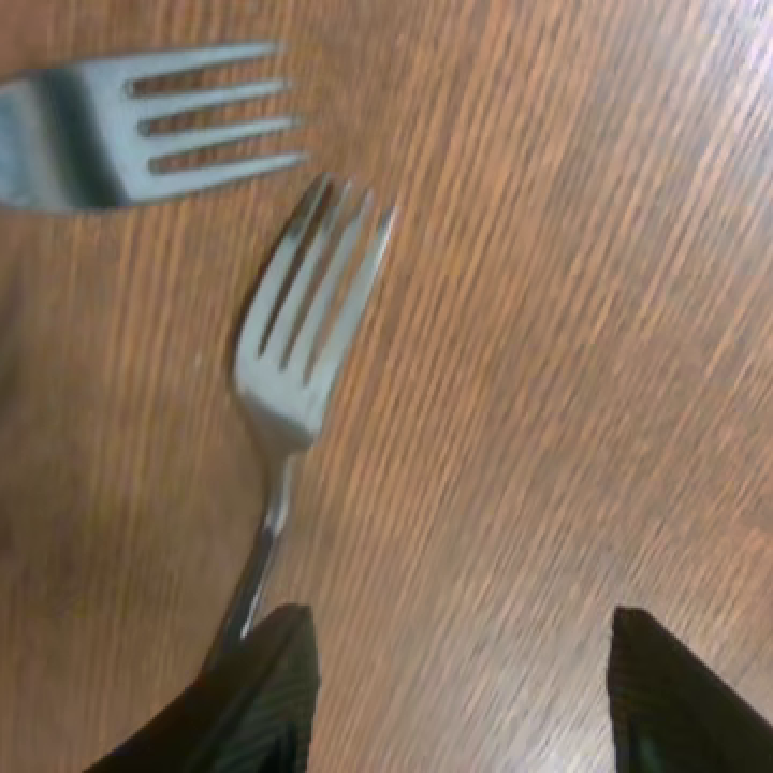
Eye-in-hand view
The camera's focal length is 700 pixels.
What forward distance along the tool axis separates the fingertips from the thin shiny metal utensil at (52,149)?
Estimated 6.4 centimetres.
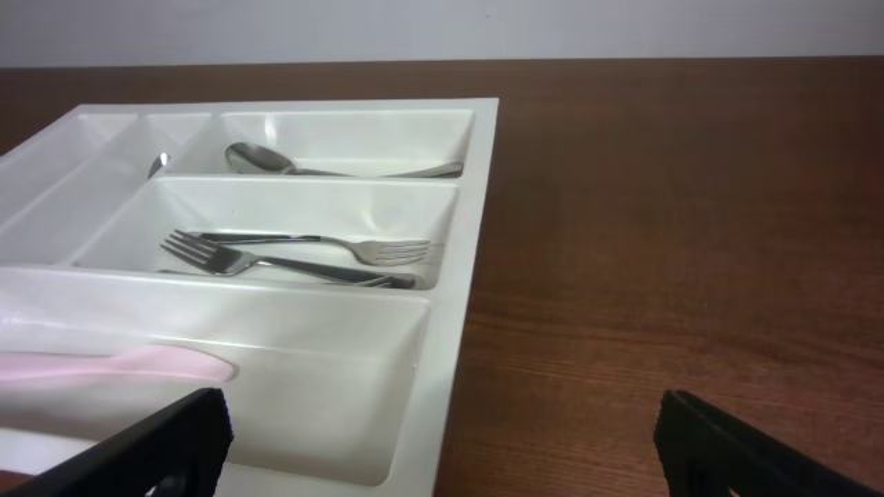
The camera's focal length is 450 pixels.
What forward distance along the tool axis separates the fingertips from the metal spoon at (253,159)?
Estimated 32.7 centimetres.
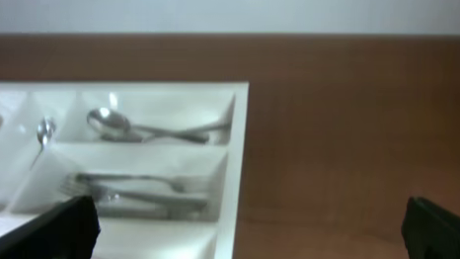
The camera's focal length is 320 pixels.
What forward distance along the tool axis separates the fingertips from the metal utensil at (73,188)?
Estimated 25.7 centimetres.
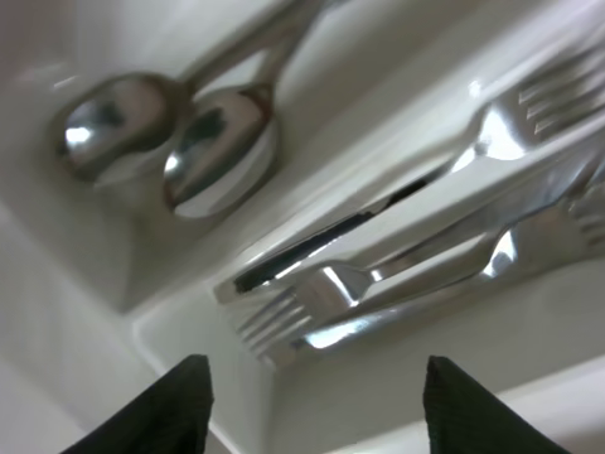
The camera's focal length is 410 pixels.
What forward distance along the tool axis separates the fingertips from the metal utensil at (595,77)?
Estimated 7.9 centimetres.
